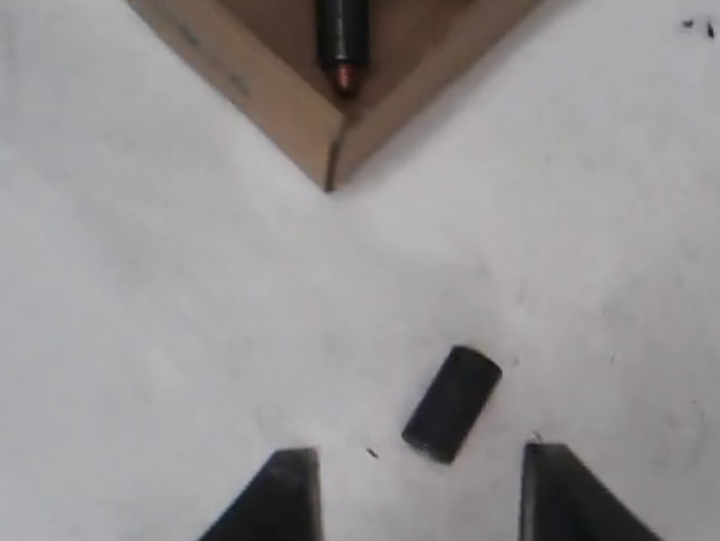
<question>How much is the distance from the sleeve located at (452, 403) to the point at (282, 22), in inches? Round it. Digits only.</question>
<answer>5</answer>
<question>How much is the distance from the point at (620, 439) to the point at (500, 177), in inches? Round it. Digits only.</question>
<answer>3</answer>
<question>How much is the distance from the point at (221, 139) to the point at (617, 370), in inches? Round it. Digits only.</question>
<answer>5</answer>
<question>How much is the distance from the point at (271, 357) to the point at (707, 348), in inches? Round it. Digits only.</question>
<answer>5</answer>
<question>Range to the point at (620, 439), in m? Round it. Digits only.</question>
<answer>0.24</answer>
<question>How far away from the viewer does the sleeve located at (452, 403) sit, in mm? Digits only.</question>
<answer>231</answer>
